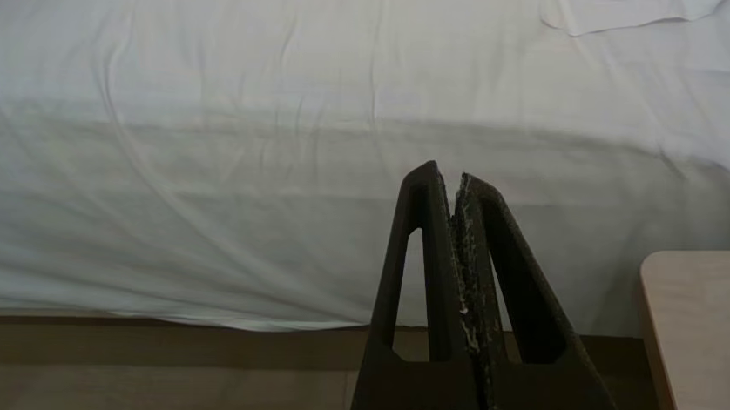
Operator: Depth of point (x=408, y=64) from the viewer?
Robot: 36 cm
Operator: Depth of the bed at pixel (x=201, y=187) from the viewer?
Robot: 40 cm
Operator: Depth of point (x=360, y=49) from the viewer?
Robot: 37 cm
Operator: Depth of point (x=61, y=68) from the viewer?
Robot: 39 cm
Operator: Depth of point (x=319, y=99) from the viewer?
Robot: 37 cm
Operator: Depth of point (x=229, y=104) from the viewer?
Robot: 37 cm
